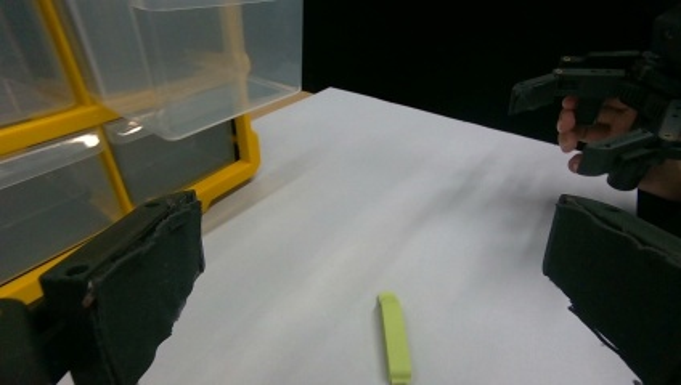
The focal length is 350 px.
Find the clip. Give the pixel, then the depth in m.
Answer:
(394, 337), 0.218 m

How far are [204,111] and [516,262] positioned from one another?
0.864ft

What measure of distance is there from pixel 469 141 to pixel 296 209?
26.7 cm

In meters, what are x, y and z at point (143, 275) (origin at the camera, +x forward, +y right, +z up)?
(0.068, -0.039, -0.016)

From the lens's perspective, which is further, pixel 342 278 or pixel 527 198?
pixel 527 198

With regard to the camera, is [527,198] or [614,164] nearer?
[614,164]

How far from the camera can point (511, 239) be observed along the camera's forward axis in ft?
1.024

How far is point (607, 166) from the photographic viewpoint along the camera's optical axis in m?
0.218

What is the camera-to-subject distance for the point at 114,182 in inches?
10.22

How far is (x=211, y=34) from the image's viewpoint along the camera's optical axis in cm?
18.8

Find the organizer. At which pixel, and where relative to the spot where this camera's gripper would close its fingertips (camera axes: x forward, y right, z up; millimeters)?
(97,137), offset (121, -174, 45)

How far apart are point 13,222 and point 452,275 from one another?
303mm

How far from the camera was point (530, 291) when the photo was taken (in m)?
0.264

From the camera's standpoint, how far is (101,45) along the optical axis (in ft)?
0.624

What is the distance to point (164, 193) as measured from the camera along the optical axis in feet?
0.995

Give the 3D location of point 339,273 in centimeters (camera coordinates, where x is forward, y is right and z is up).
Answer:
(27.4, -0.1, -6.3)

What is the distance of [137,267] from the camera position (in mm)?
66

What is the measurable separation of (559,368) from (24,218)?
35.2 centimetres
